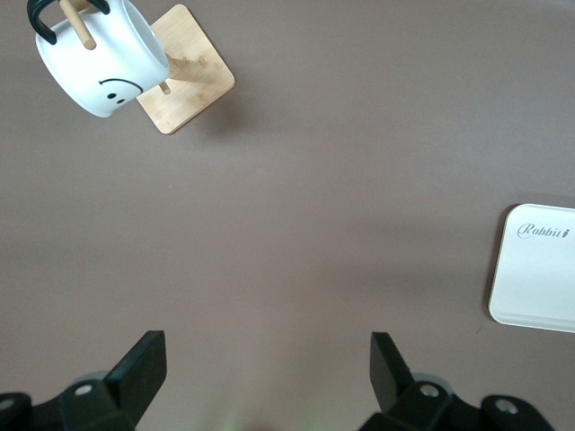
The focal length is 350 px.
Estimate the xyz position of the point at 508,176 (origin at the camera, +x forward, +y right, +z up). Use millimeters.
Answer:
(599, 379, 74)

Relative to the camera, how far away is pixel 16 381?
69.2 centimetres

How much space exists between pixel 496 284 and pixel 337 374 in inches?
13.19

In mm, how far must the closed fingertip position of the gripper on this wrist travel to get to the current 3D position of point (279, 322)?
506

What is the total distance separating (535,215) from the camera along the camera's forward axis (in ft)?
1.97

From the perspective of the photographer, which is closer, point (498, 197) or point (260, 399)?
point (498, 197)

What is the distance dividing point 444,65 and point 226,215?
0.45 metres

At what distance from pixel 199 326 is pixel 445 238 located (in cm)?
48.2

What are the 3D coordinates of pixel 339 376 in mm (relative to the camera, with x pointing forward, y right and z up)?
(662, 93, -301)

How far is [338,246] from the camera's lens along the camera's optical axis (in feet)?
2.06

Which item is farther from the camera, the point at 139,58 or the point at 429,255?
the point at 429,255

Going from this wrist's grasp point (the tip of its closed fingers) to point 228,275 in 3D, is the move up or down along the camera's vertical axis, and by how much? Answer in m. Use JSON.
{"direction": "down", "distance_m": 0.041}

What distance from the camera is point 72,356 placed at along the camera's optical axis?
2.232ft

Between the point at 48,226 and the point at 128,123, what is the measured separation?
251 millimetres

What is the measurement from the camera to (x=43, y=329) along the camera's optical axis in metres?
0.68

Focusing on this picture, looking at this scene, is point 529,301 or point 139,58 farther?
point 529,301

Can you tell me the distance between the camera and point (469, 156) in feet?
1.96

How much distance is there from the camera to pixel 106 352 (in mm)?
676

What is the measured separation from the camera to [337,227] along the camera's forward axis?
624 millimetres

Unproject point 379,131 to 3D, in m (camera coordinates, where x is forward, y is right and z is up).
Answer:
(0.599, 0.154, 0.151)

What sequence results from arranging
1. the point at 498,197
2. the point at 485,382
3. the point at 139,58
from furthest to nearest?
the point at 485,382, the point at 498,197, the point at 139,58

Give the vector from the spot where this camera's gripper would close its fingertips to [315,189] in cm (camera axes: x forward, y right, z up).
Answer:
(45.3, 5.5, 11.4)

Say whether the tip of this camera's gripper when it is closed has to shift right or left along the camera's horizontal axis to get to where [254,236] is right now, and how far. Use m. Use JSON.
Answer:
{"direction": "left", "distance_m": 0.054}

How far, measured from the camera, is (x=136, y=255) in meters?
0.65

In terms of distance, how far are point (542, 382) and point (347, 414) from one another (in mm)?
369

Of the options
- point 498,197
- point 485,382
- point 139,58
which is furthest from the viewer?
point 485,382

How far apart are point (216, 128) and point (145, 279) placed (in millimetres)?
311
